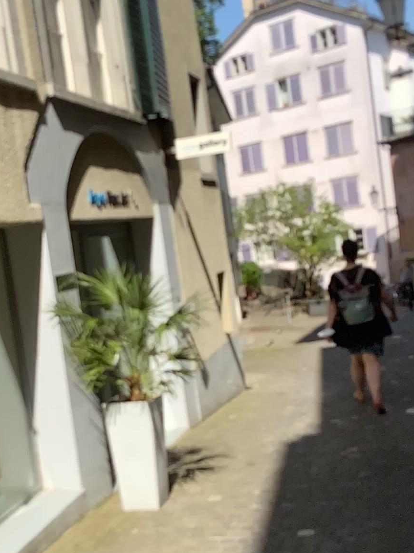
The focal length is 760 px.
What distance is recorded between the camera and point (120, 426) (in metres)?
4.78

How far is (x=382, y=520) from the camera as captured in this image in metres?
4.19

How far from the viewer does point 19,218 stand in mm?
4443

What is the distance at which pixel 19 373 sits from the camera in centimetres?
488

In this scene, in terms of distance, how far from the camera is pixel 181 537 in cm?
417

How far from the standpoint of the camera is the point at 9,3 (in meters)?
4.76

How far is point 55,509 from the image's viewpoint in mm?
4631

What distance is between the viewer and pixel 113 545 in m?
4.16
